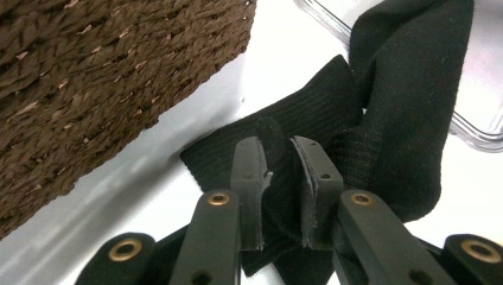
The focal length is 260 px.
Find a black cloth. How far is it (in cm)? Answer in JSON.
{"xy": [383, 145], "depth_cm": 11.5}
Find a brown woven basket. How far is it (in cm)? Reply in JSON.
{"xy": [106, 59], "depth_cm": 9.0}
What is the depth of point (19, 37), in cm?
6.1
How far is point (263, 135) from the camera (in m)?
0.105
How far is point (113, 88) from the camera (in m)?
0.107
